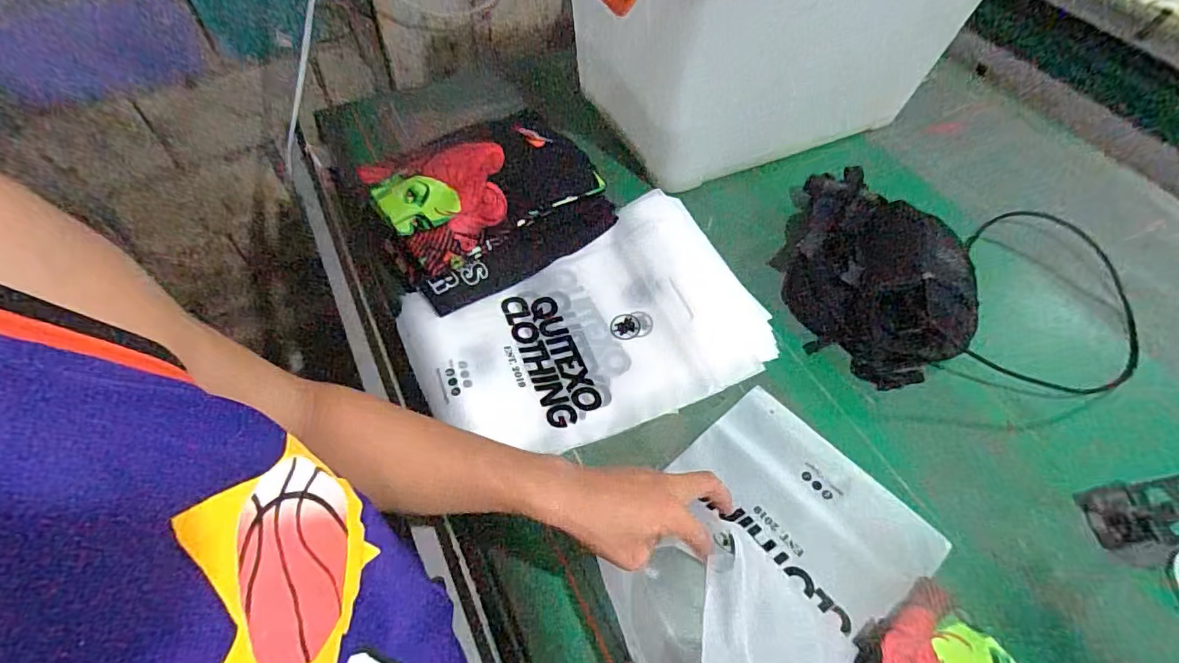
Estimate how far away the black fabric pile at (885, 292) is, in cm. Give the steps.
Opposite edges: (784, 234), (976, 333)
True span ~ 29.6 cm
Span in the image = sqrt((976 - 784)**2 + (333 - 234)**2) = 216 px
Focal length ~ 530 px
Distance = focal length * true span / span in the image = 530 * 29.6 / 216 = 72.6 cm
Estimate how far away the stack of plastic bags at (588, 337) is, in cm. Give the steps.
Opposite edges: (426, 402), (733, 273)
True span ~ 40.3 cm
Span in the image = sqrt((733 - 426)**2 + (402 - 273)**2) = 333 px
Distance = focal length * true span / span in the image = 530 * 40.3 / 333 = 64.1 cm
